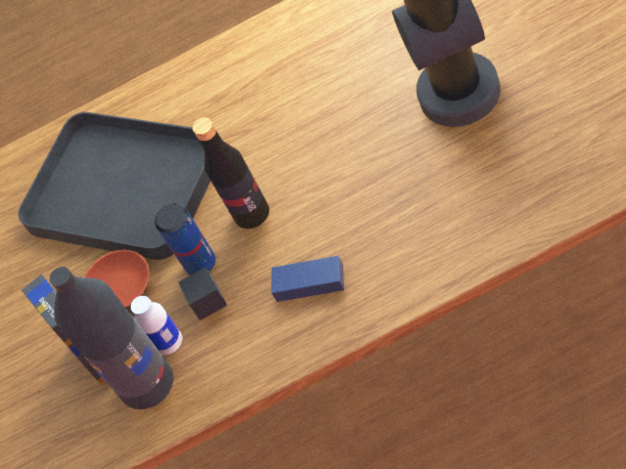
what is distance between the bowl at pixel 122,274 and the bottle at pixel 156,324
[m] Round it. Around 0.2m.
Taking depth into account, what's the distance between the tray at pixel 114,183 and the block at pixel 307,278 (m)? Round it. Somewhere around 0.4m.
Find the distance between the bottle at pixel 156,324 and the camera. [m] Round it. Roughly 2.1m from the viewpoint.
